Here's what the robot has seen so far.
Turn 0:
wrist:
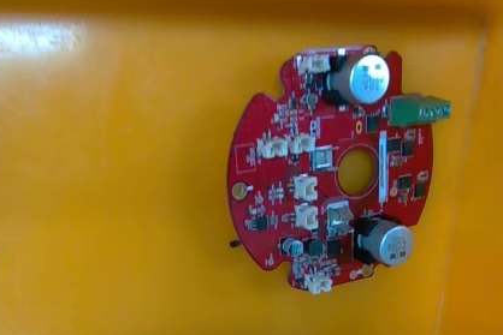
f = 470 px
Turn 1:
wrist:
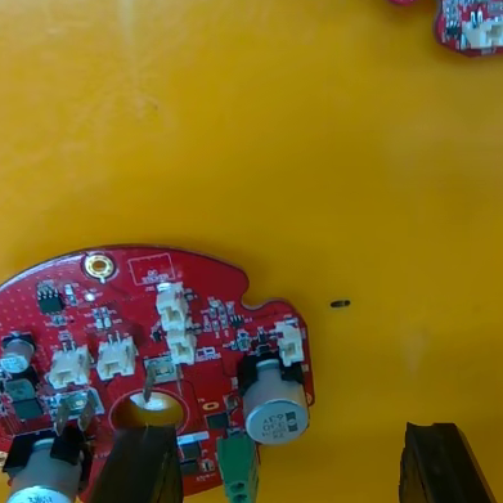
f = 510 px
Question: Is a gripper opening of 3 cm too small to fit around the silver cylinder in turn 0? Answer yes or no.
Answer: no

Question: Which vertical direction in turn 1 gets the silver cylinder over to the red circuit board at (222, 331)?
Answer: up

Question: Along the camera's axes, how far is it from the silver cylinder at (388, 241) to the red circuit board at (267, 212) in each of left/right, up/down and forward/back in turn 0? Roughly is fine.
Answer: left by 5 cm, up by 1 cm, back by 0 cm

